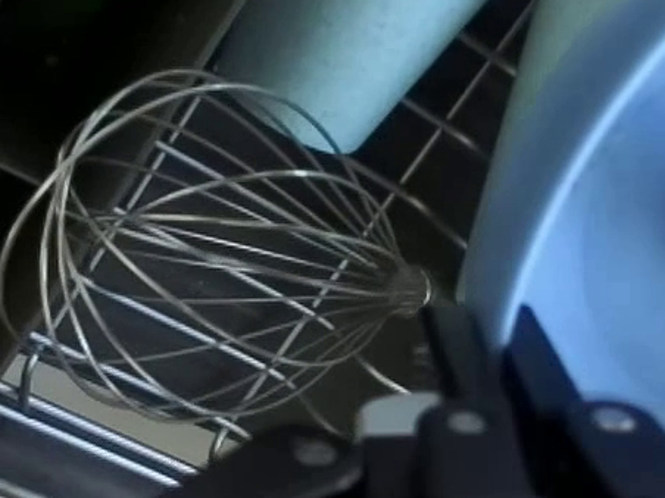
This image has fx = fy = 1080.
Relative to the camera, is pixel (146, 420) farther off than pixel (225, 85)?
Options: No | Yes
Yes
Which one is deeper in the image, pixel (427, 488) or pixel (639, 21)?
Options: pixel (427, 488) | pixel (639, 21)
pixel (639, 21)
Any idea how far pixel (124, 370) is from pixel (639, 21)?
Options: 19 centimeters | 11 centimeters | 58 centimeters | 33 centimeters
33 centimeters
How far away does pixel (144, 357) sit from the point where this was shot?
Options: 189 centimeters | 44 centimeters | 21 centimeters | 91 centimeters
44 centimeters
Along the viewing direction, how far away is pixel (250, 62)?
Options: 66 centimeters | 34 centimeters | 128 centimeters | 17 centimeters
34 centimeters
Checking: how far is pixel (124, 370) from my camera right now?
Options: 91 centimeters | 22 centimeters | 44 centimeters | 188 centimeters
44 centimeters
